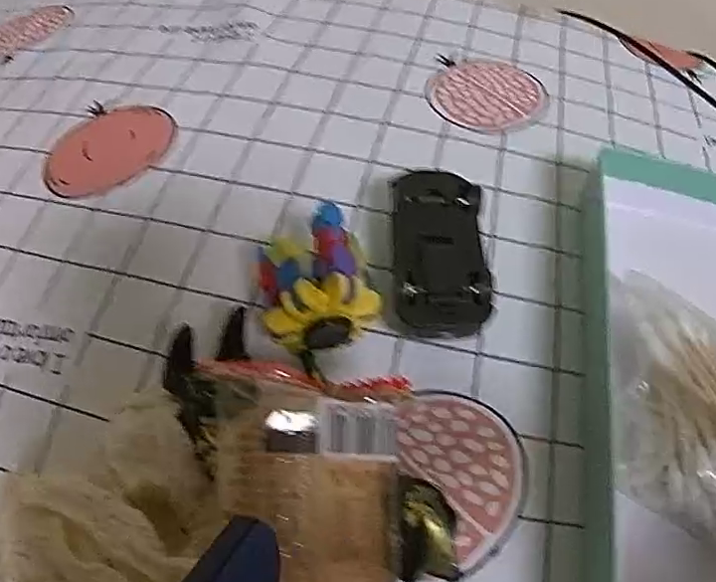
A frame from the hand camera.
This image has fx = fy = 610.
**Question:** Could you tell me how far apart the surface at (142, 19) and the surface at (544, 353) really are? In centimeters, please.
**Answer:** 32.2 centimetres

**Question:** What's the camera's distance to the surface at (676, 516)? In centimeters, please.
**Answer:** 16.9 centimetres

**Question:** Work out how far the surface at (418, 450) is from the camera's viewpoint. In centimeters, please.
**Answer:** 19.4 centimetres

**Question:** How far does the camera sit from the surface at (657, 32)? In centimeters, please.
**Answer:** 39.2 centimetres

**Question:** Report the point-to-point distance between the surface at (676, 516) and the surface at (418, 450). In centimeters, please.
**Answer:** 8.9 centimetres

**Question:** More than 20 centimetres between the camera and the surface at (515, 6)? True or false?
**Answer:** true

